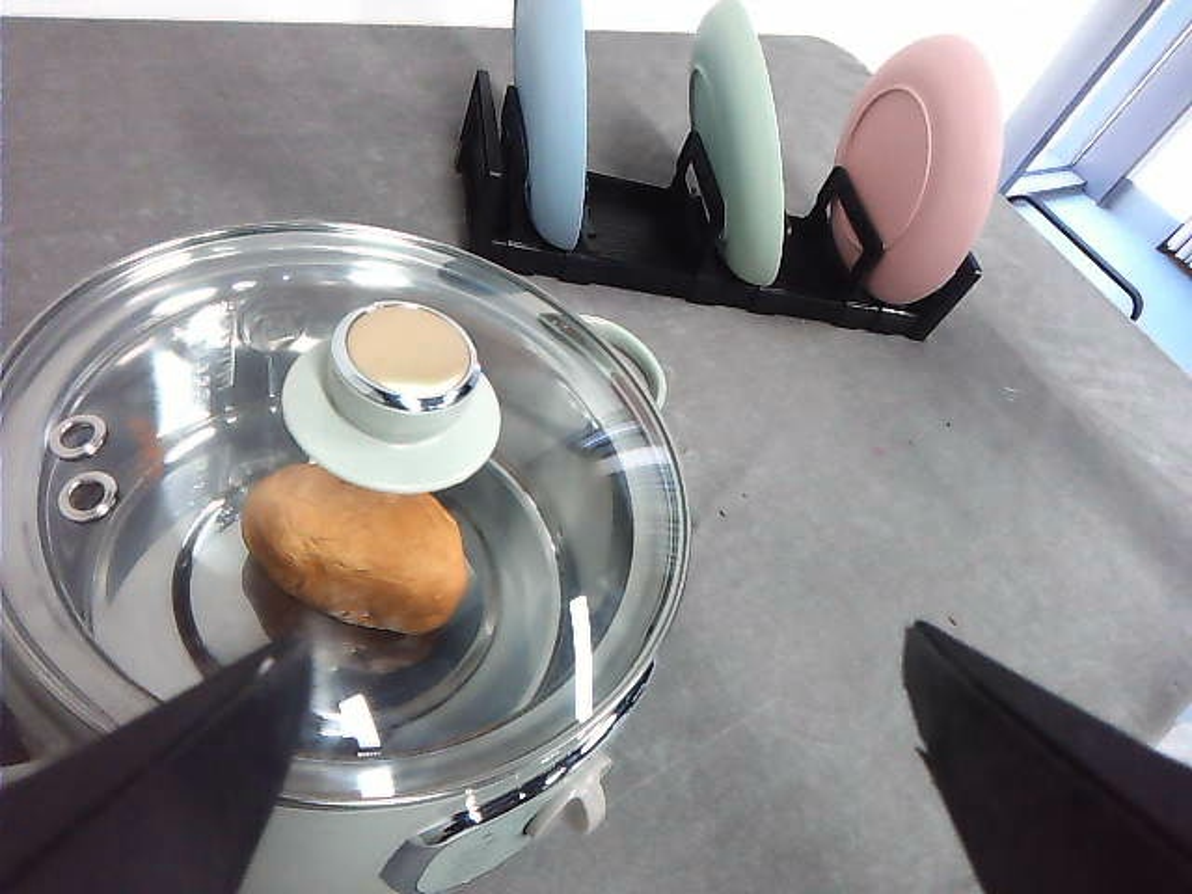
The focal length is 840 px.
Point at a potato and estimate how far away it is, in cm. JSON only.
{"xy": [369, 557], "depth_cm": 32.7}
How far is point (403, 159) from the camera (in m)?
0.65
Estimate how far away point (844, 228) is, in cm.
70.6
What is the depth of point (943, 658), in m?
0.11
